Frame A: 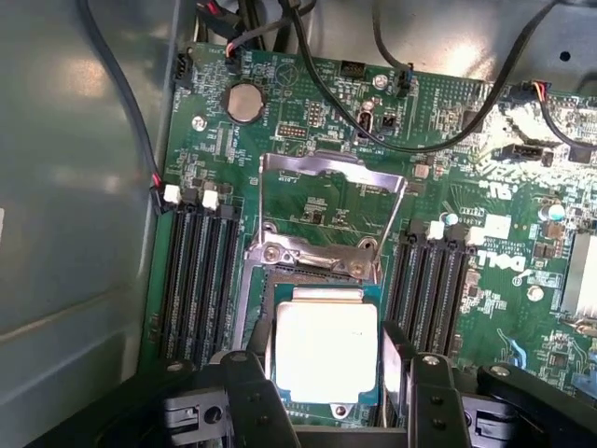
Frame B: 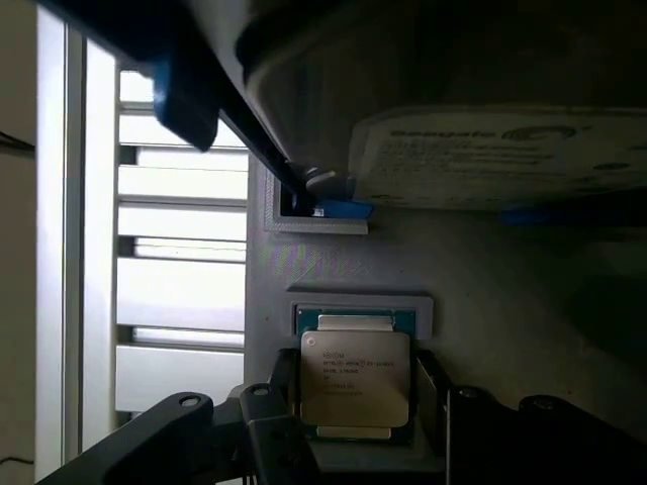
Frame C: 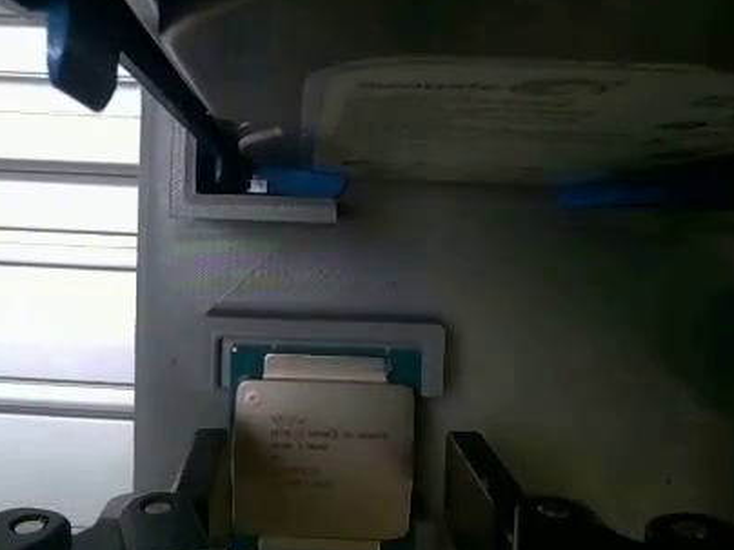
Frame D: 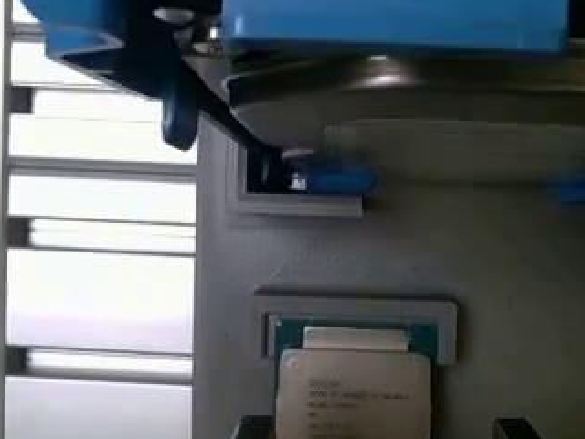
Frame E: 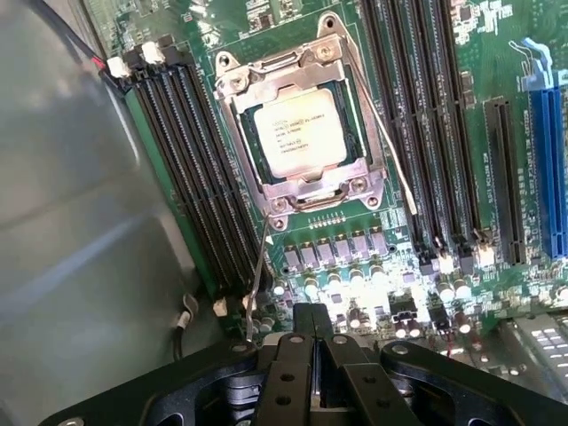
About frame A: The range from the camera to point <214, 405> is 97 mm.
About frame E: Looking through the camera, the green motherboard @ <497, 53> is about 165 mm away.
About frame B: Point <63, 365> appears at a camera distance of 173 mm.
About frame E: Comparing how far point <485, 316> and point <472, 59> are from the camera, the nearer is point <472, 59>.
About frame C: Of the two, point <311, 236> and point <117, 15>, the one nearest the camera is point <117, 15>.
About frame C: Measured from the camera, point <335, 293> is 175 mm away.
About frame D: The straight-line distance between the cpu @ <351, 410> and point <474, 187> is 71 mm.
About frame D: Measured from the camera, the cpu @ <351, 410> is 191 mm away.
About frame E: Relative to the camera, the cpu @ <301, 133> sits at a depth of 183 mm.
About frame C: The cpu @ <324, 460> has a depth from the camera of 164 mm.
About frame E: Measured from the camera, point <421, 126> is 178 mm away.
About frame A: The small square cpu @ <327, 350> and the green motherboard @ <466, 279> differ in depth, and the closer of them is the small square cpu.
